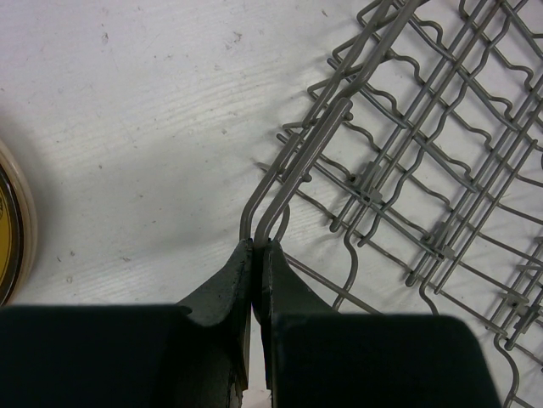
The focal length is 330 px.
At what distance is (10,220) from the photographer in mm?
164

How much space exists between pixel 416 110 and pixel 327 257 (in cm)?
12.4

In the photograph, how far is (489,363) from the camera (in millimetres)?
300

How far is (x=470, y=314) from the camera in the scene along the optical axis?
0.934ft

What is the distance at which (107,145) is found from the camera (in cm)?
19.0

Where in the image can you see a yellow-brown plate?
[10, 225]

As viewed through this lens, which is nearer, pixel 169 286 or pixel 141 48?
pixel 141 48

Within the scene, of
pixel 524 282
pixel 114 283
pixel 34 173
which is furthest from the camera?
pixel 524 282

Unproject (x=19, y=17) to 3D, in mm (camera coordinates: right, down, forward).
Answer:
(-132, -97, 169)

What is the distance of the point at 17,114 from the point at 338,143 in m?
0.187

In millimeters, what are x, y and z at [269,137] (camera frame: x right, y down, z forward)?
(-5, -45, 214)

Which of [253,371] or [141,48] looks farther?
[253,371]

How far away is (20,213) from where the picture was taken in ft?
0.546

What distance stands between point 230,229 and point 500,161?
22.0 centimetres

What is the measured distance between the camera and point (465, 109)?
9.69 inches

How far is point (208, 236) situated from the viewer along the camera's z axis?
0.214m

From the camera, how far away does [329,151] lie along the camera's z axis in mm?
223

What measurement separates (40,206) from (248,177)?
12.1cm
